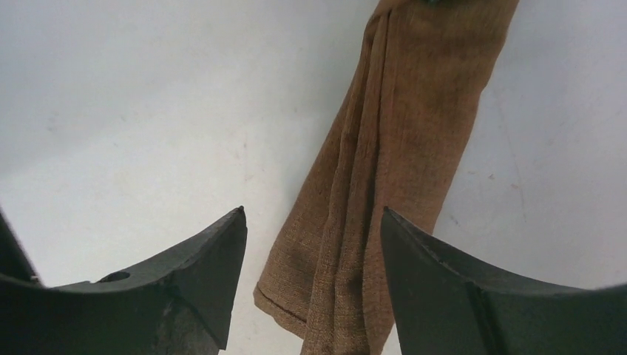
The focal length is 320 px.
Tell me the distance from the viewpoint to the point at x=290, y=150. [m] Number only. 0.20
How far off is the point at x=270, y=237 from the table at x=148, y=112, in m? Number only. 0.10
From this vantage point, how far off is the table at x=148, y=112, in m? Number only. 0.18
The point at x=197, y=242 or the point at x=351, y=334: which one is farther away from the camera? point at x=351, y=334
